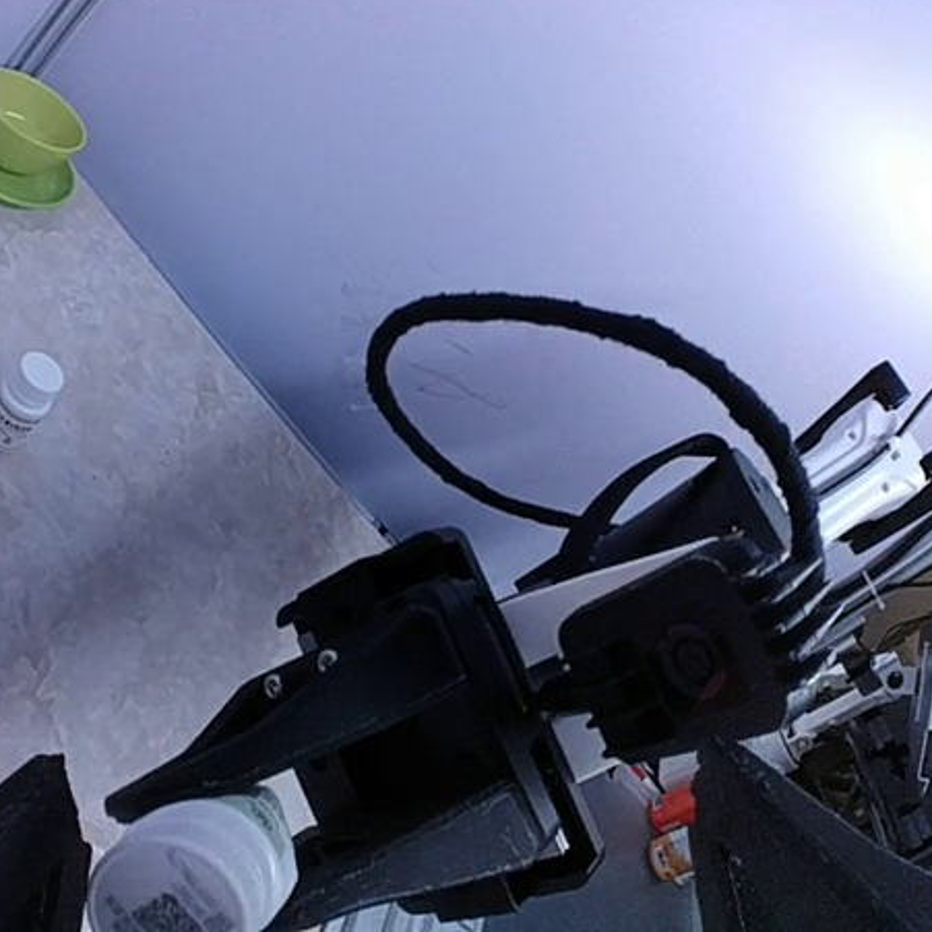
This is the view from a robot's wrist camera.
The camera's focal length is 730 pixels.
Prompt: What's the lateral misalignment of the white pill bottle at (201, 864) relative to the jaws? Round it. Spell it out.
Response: Left one inch

